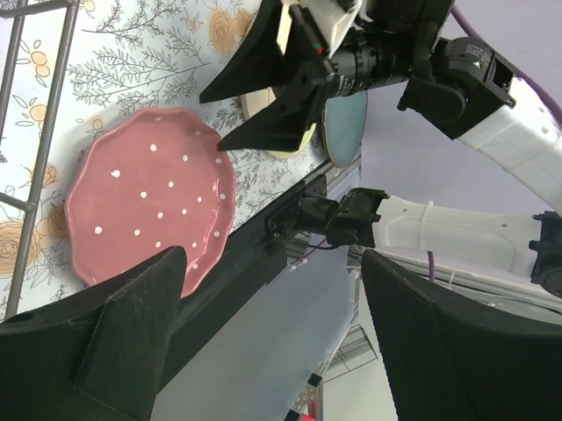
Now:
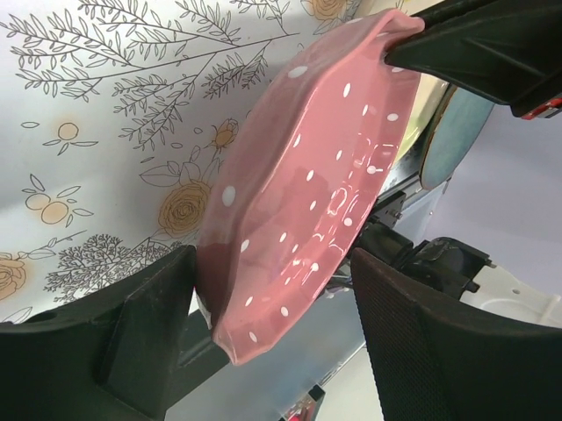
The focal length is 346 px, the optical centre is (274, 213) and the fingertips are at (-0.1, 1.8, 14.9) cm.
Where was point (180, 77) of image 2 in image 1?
[150, 92]
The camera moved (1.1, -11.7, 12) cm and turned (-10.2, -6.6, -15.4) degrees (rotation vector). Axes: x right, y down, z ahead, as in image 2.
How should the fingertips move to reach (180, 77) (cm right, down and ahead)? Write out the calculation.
Match in image 1: (150, 92)
Lens distortion: small
Corrected for the turn = (150, 92) rotated by (10.2, 6.6, 15.4) degrees = (231, -3)
Shift in y = -3 - 77 = -80 px
Pixels from centre = -3 - 213 = -216 px
Depth = (focal length * move down - pixels from centre * move ahead) / shift = (346 * (-11.7) - (-216) * 12) / (-80) = (-4048.2 - (-2592)) / (-80) = -1456.2 / (-80) = 18.2 cm
Right of the camera = (x - centre x) * depth / focal length = (180 - 274) * 18.2 / 346 = -4.9 cm
Down from the camera = (y - centre y) * depth / focal length = (77 - 213) * 18.2 / 346 = -7.2 cm
Offset = (right, down, depth) - fingertips = (-4.9, -7.2, 18.2) - (-0.1, 1.8, 14.9) = (-4.8, -9.0, 3.3) cm
Would the fingertips close on that exact spot? no
